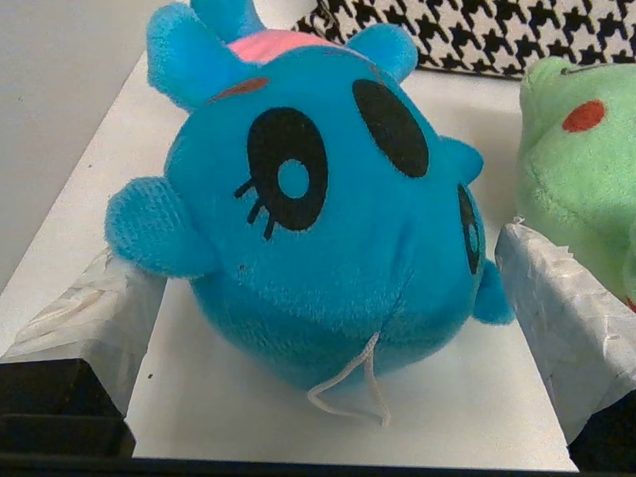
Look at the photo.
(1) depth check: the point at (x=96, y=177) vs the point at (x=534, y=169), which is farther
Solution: the point at (x=96, y=177)
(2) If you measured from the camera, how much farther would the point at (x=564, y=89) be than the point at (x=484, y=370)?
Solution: approximately 1.2 inches
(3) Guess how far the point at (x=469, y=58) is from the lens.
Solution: approximately 13.1 inches
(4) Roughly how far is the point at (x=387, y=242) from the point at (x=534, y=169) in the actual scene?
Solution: approximately 4.4 inches
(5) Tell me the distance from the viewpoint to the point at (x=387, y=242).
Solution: approximately 4.5 inches
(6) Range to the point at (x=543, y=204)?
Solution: approximately 7.5 inches
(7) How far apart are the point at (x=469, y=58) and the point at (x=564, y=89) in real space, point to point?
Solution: approximately 6.0 inches
